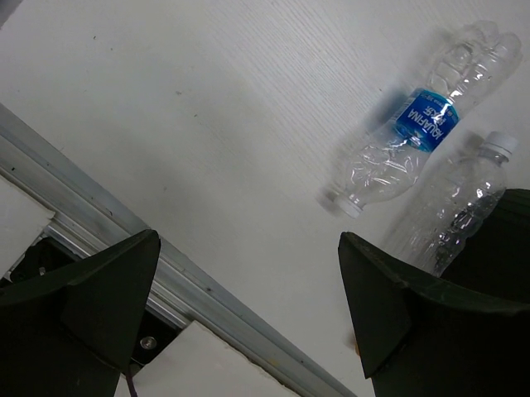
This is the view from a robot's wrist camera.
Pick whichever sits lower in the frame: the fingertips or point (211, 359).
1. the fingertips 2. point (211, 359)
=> 2
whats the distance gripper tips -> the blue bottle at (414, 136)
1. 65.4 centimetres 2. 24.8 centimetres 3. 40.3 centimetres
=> 2
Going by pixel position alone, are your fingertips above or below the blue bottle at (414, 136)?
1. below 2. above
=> 1
